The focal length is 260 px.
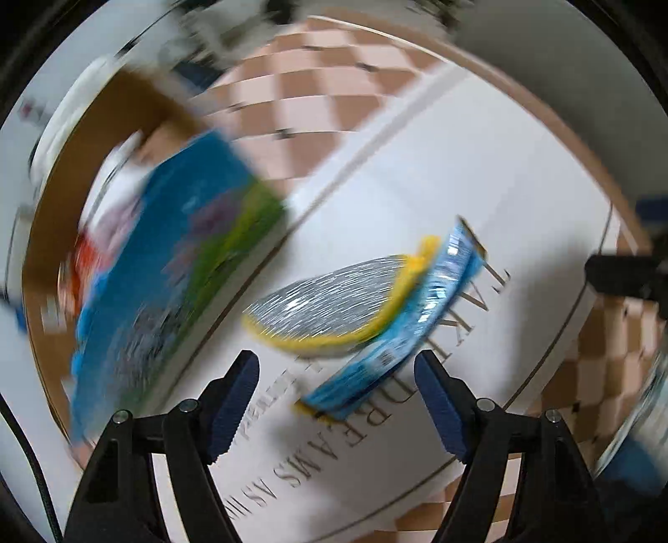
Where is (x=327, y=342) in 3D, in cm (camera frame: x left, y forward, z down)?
(0.6, 16.1, 3.8)

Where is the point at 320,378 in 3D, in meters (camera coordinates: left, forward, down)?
(0.010, 0.166, 0.065)

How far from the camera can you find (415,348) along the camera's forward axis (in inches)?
6.13

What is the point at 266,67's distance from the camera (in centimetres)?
19.4

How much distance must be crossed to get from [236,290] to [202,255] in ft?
0.164

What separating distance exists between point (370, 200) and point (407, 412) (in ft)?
0.485

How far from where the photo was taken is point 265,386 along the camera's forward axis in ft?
0.567

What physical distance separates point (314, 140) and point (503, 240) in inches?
6.32

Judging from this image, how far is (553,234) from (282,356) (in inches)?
9.00

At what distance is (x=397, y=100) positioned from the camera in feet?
0.558

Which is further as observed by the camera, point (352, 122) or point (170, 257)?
point (352, 122)

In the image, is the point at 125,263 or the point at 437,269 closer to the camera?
the point at 125,263

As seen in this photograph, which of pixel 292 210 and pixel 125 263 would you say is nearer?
pixel 125 263

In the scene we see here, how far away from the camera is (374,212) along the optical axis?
16.8 cm

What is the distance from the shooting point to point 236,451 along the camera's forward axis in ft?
0.571

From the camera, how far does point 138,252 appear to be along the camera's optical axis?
93mm

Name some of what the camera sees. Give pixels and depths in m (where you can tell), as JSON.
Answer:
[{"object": "yellow-edged silver sponge", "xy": [329, 301], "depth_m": 0.165}, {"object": "cardboard box", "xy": [42, 233]}, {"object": "flat blue packet", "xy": [400, 334], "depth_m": 0.156}]

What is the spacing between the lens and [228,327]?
180 mm
